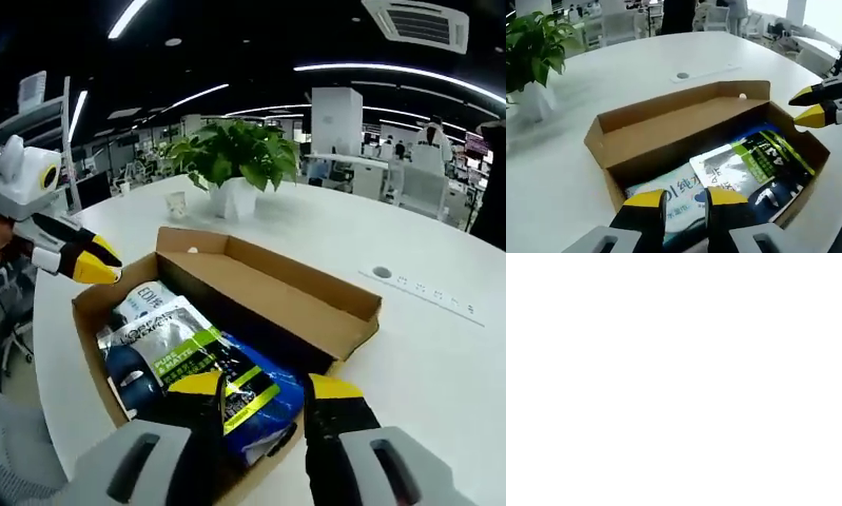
range delta the surface at [600, 140] minus the surface at [595, 145] = 4.8 cm.
depth excess of the surface at [626, 30] over the surface at [713, 56] = 115.6 cm.
the surface at [612, 164] observed depth = 17.7 cm.
camera range to the surface at [745, 136] = 23.7 cm.
measured distance the surface at [595, 145] to the surface at [626, 30] = 211.4 cm.
the surface at [805, 97] distance from lens = 19.5 cm.
true distance the surface at [713, 56] to the surface at [745, 136] = 52.2 cm.
